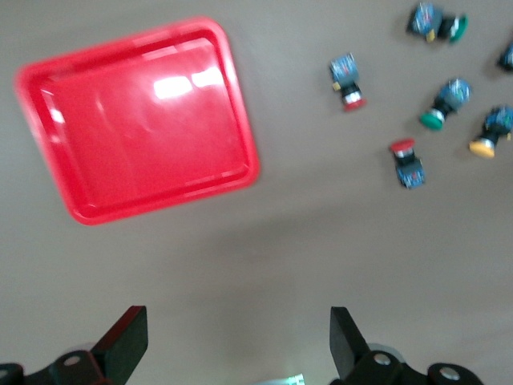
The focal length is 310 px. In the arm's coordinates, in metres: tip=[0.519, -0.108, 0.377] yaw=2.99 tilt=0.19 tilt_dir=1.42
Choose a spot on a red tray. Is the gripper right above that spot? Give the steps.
Red tray: pixel (138, 118)
Where the gripper would land: (252, 172)
Error right in the image ≈ -0.186 m
Error up in the image ≈ 0.090 m
Image right, in the arm's axes = (cos(yaw), sin(yaw)) = (cos(2.99), sin(2.99)) = (-0.989, 0.151)
Image up, in the arm's axes = (-sin(yaw), cos(yaw)) = (-0.151, -0.989)
Move = error right × image right + error up × image up = -0.186 × (-0.989, 0.151) + 0.090 × (-0.151, -0.989) = (0.170, -0.117) m
Target = tip + move = (0.519, -0.108) + (0.170, -0.117) = (0.689, -0.225) m
Length of the move = √(0.170² + (-0.117)²) = 0.206 m
Lined up (within 0.02 m)? 0.206 ≥ 0.02, so no
